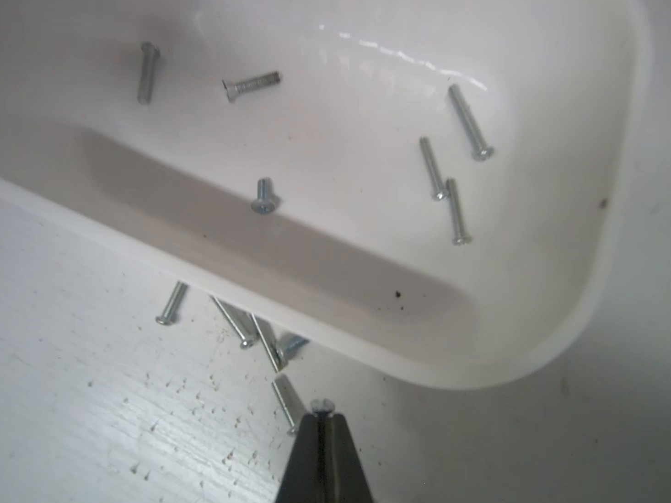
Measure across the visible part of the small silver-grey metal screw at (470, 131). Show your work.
Physical size ≈ 4.3 cm
Edge pixels: (448, 91), (486, 159)
Size in the image = √((486 − 448)² + (159 − 91)²) = 78 px
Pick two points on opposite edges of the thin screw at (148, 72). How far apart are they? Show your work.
Physical size ≈ 3.7 cm
Edge pixels: (146, 104), (150, 42)
Size in the image = √((150 − 146)² + (104 − 42)²) = 62 px
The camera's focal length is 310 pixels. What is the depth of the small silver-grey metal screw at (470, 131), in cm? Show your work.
Distance = focal length × physical size / size in the image = 310 × 4.3 / 78 = 17.1 cm
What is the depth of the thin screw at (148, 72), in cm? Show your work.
Distance = focal length × physical size / size in the image = 310 × 3.7 / 62 = 18.5 cm
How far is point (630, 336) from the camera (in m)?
0.152
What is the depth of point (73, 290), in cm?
15.6
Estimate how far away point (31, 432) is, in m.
0.143
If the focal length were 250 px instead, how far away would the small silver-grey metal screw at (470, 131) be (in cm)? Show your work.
Distance = focal length × physical size / size in the image = 250 × 4.3 / 78 = 13.8 cm
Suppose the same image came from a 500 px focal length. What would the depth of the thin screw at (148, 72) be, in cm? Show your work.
Distance = focal length × physical size / size in the image = 500 × 3.7 / 62 = 29.8 cm
